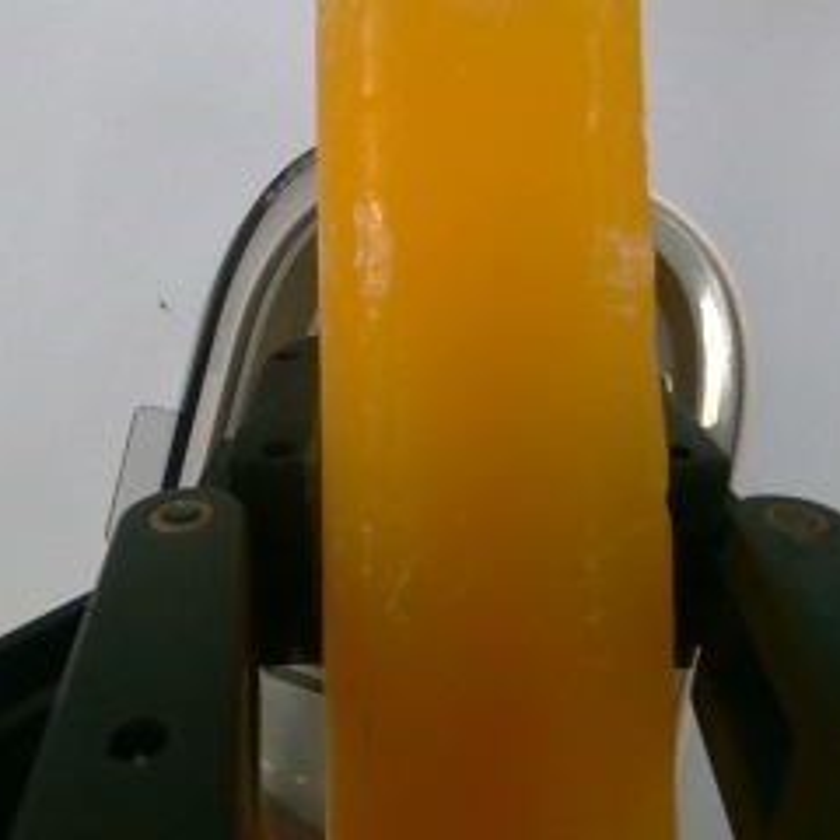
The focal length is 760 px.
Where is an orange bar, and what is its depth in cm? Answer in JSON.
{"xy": [495, 463], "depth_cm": 7.4}
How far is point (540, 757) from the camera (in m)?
0.07
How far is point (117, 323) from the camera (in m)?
0.17
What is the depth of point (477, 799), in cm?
7.2
